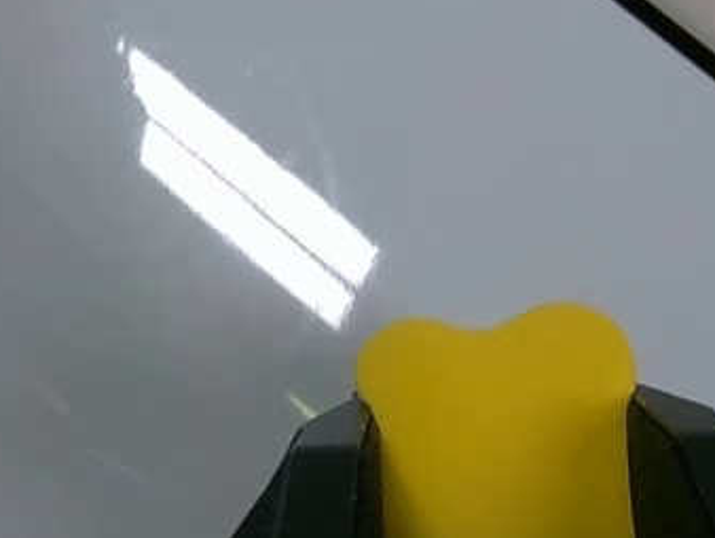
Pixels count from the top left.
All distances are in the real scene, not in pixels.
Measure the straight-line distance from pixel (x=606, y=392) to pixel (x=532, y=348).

1.0 centimetres.

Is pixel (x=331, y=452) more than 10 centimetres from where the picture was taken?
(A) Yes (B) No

B

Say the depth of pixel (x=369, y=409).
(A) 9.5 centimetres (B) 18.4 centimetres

A

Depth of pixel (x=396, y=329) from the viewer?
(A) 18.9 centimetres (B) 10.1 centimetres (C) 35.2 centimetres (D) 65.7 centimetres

B

